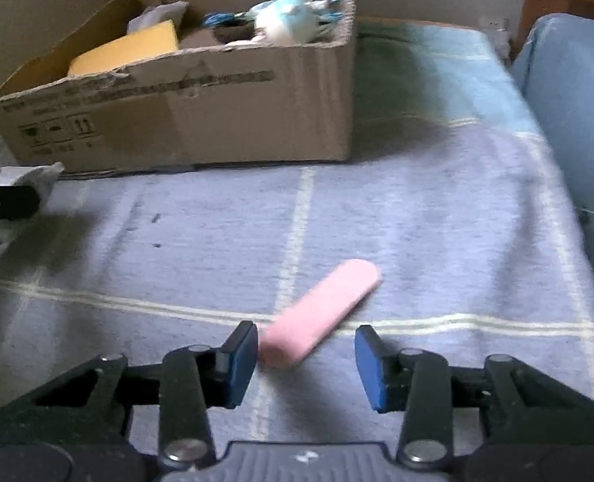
Find the distance between the checked blanket near (430,219) and the camera. (Unit: meters) Digits only.
0.20
From the camera's point of view, which is nearer: the pink strip near (320,311) or the box near (212,121)?
pink strip
Is distance camera to the cloth near (21,175) smaller than 0.09 m? Write 1 for yes and 0 for no.
0
Give the depth of point (416,284) relative to the camera. (Unit: meters) Digits only.
0.18
whether point (64,317) is farther from the viewer than point (491,65)
Write 1 for yes and 0 for no.
0
Give the depth of point (465,38) relative to the camera. (Unit: meters) Digits only.
0.35
